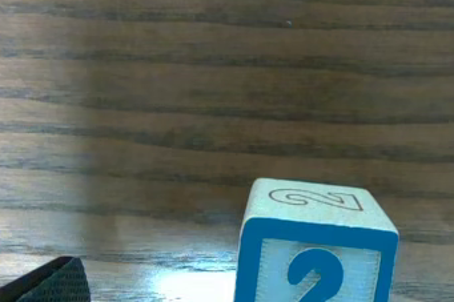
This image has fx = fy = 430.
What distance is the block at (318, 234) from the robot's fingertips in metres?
0.023

